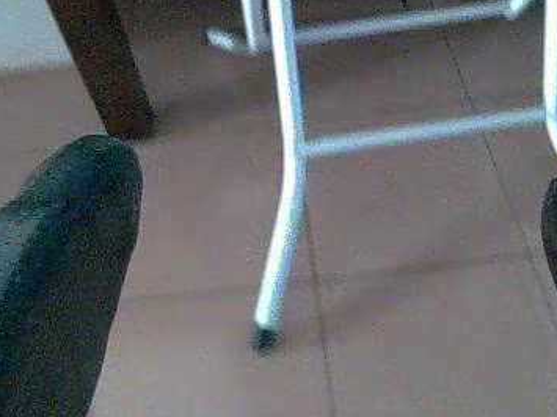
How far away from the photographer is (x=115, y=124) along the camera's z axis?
1.005 m

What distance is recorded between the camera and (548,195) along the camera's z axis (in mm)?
103

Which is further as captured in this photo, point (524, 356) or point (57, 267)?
point (524, 356)

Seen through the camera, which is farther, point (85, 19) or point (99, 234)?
point (85, 19)

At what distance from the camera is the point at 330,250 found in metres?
0.896

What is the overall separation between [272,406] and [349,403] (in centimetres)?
9.2

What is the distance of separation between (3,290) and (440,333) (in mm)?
803

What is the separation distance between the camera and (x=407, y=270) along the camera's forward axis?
867 mm

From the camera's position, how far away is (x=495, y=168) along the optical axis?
0.938 m

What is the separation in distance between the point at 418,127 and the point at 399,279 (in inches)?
8.15

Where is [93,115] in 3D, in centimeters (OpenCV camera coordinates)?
(-31.8, -16.2, 109.1)

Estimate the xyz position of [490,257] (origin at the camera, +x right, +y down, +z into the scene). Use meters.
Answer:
(0.287, 0.066, 0.864)

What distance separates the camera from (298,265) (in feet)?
2.913

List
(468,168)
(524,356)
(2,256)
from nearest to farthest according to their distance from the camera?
(2,256) → (524,356) → (468,168)

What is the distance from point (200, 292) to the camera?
881 millimetres

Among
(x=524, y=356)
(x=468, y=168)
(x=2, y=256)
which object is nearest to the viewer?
(x=2, y=256)

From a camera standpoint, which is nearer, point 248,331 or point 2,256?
point 2,256

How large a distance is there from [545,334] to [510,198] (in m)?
0.201

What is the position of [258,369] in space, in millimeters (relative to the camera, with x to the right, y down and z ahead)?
(-25, 198, 817)

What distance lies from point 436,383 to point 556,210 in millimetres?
734

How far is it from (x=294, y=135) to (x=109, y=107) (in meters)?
0.332

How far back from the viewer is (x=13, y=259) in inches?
2.66

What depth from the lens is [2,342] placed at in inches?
2.41
